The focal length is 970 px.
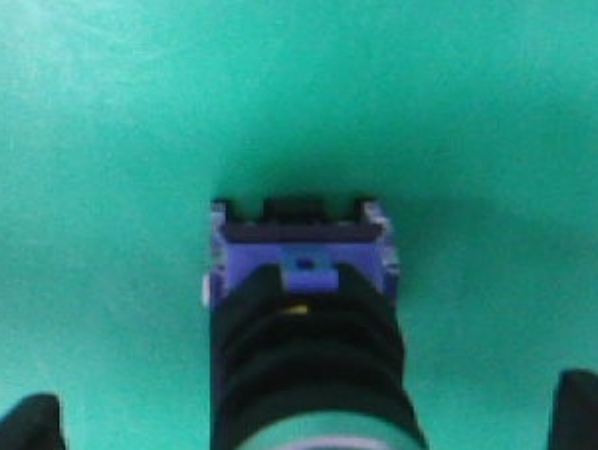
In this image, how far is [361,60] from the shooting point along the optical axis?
16.4cm

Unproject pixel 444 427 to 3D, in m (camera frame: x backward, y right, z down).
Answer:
(-0.196, 0.029, 0.040)

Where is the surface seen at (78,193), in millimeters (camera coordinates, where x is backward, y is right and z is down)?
(-168, -38, -5)

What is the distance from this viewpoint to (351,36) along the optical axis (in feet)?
0.533

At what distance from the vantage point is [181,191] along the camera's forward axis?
6.70 inches

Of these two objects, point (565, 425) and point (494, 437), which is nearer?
point (565, 425)

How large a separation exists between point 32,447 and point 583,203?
0.379ft

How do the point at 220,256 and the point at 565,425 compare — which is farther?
the point at 220,256

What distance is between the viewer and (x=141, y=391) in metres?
0.186

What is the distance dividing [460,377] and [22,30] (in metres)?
0.104

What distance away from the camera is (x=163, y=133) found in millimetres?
166

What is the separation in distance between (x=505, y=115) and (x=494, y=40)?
1.4cm

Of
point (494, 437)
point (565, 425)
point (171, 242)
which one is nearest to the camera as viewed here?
point (565, 425)

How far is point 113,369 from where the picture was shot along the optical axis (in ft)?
0.600

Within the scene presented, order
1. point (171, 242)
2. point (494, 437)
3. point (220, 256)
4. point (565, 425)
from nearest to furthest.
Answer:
point (565, 425) → point (220, 256) → point (171, 242) → point (494, 437)

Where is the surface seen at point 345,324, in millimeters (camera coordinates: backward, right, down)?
(-133, 6, 13)

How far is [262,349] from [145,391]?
0.201ft

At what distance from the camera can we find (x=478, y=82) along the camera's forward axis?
0.552 feet

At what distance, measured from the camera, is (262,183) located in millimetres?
171

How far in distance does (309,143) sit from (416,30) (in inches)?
1.04

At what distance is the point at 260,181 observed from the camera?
6.72 inches

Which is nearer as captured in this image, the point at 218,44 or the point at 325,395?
the point at 325,395
